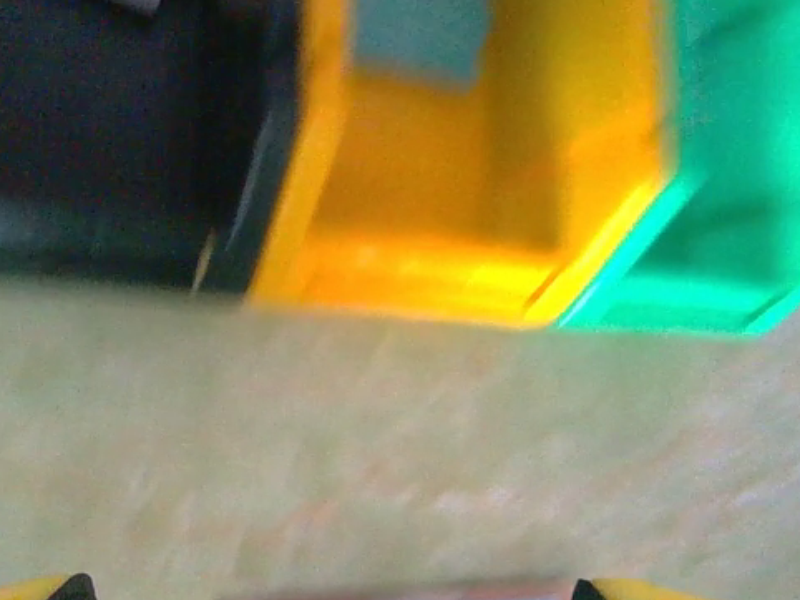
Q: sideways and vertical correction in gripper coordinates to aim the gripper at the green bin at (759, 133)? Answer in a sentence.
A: It's 7.4 in right and 0.9 in up.
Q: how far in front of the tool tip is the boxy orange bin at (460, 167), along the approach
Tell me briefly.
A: About 7.8 in, forward only.
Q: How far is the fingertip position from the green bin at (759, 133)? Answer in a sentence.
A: I'd put it at 11.9 in.
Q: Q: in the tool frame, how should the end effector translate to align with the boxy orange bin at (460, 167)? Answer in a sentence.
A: Correction is 1.9 in right and 0.6 in up.
